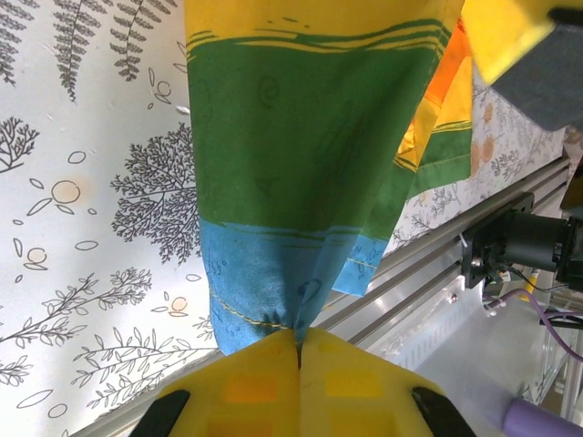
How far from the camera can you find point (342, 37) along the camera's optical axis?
91mm

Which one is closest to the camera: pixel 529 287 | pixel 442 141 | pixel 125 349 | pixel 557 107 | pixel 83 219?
pixel 557 107

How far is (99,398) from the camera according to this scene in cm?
15.5

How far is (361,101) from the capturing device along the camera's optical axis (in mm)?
94

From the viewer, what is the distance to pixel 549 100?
0.116m

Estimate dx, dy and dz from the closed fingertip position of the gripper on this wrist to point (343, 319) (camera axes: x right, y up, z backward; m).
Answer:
(0.035, -0.040, -0.171)

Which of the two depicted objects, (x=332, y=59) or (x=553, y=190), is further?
(x=553, y=190)

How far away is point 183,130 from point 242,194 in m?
0.075

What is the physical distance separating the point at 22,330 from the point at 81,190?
56 millimetres

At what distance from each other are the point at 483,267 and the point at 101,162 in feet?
1.329

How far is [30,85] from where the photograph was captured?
12.1 cm

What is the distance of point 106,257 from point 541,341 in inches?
33.49

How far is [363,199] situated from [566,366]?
123.2 cm

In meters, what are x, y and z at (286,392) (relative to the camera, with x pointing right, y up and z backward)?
(-0.001, -0.031, -0.063)

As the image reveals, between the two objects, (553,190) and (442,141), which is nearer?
(442,141)

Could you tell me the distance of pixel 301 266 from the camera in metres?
0.102

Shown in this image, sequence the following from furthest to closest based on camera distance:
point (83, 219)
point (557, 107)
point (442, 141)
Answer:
point (442, 141) > point (83, 219) > point (557, 107)

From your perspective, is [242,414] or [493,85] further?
[493,85]

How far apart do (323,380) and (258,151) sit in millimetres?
61

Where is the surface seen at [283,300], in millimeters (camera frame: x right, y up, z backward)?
(-3, -24, -103)

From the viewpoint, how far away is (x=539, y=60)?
0.102m

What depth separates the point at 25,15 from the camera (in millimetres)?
117

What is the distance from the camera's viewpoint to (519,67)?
0.353ft

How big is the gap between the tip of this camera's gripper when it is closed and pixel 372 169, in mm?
52

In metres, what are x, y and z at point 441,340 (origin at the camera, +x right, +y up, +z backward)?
(0.160, -0.133, -0.386)

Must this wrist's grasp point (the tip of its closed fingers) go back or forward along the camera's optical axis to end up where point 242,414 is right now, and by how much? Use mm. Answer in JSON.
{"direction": "back", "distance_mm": 35}

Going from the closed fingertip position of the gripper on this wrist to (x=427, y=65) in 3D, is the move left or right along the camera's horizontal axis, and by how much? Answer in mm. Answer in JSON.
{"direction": "right", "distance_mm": 32}
